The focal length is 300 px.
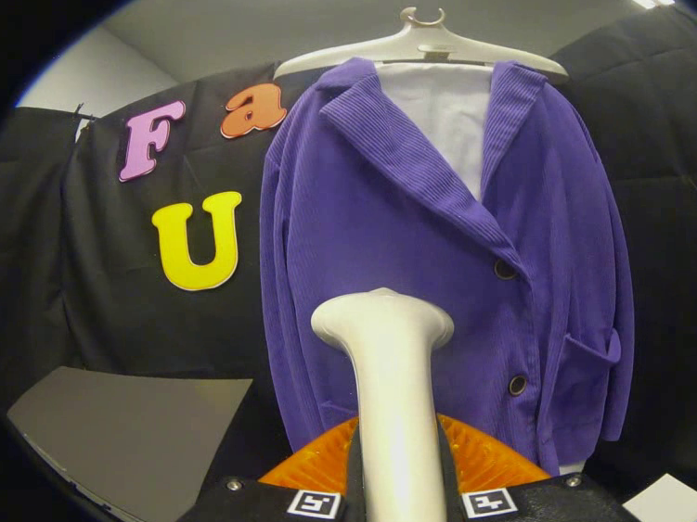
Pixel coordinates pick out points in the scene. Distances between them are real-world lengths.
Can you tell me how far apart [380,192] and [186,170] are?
0.885 metres

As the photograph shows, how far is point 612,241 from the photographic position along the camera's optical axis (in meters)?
0.231

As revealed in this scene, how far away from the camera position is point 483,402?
22.8 centimetres

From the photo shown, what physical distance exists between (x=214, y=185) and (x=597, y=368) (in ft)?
3.362

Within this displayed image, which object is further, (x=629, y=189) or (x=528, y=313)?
(x=629, y=189)

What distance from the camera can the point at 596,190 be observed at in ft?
0.758

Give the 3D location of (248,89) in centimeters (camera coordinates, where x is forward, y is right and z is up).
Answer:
(88.1, -38.8, 70.2)

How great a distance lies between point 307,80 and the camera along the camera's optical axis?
1.049 feet

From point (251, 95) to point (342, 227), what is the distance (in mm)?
955

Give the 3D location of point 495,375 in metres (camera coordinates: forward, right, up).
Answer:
(0.226, 0.126, -0.115)

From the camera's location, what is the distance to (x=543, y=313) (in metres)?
0.222

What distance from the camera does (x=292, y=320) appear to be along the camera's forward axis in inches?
11.20

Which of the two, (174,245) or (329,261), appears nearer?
(329,261)

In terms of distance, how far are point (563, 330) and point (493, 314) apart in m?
0.069

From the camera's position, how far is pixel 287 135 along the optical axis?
29.1 centimetres

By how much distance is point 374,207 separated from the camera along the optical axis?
0.833 ft

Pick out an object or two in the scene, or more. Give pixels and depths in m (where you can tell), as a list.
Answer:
- patch pocket (588,375): 0.208 m
- pale hanger (420,47)
